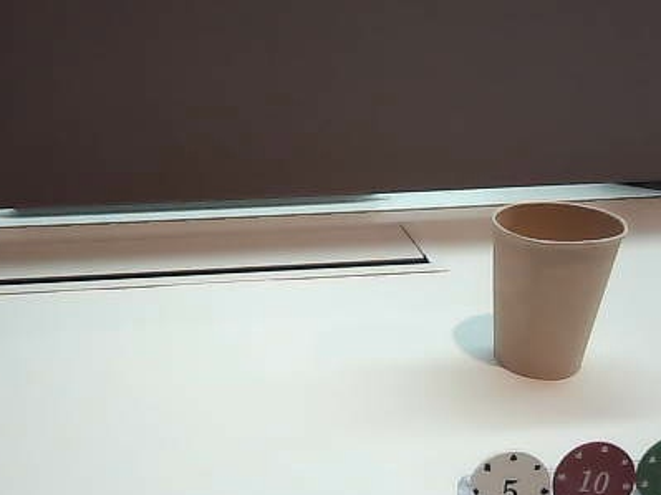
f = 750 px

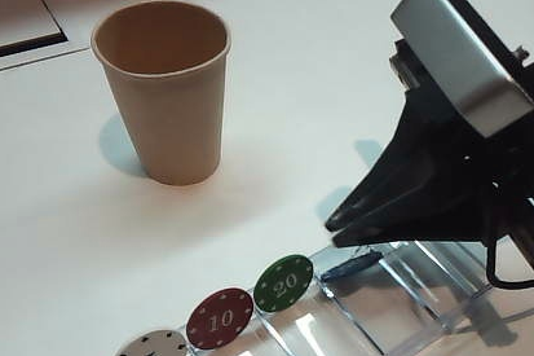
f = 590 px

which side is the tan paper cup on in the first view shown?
right
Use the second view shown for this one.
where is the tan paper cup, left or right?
left
